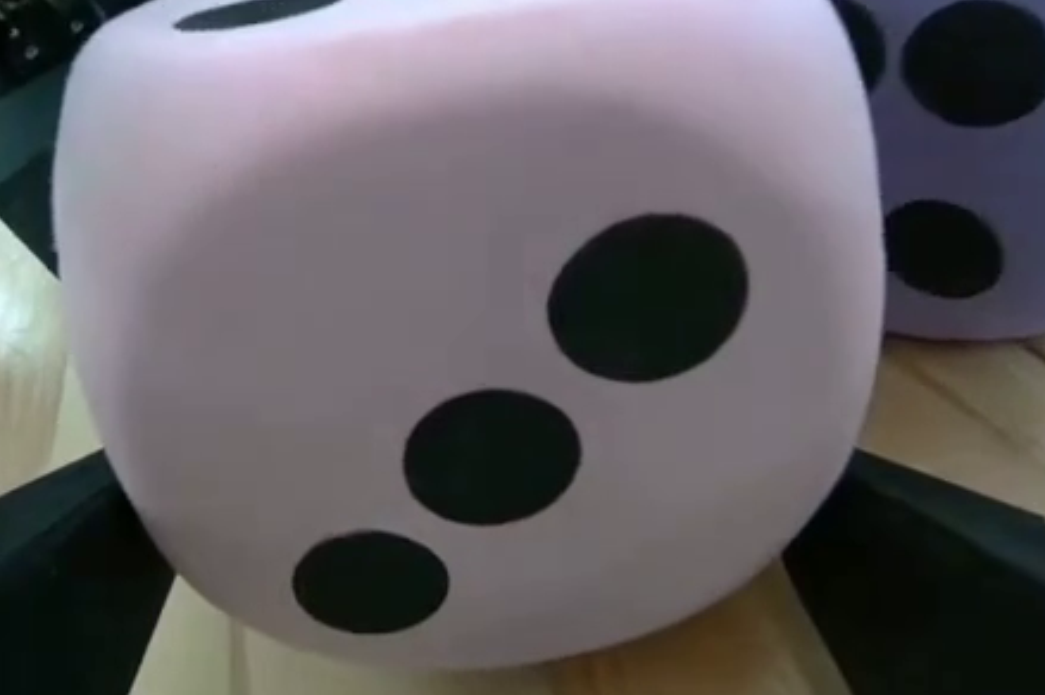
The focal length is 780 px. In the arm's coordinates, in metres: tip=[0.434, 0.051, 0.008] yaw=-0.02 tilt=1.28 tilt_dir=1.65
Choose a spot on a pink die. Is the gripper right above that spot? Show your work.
Pink die: at (470, 208)
Going straight down, the gripper lands at: (485, 452)
Gap right in the picture: about 0.010 m
Gap up in the picture: about -0.023 m (as if seen from straight overhead; perspective puts the point's pixel above the landing spot)
Picture right, in the arm's axes = (cos(yaw), sin(yaw)) = (cos(-0.02), sin(-0.02)) = (1.000, -0.020)
Picture up, in the arm's axes = (-sin(yaw), cos(yaw)) = (0.020, 1.000)
Move = gap right * picture right + gap up * picture up = 0.010 * (1.000, -0.020) + (-0.023) * (0.020, 1.000) = (0.010, -0.023) m
New position = tip + move = (0.434, 0.051) + (0.010, -0.023) = (0.444, 0.028) m
Distance to move = sqrt(0.010^2 + (-0.023)^2) = 0.025 m
Lined up (within 0.02 m)? 0.025 >= 0.02, so no
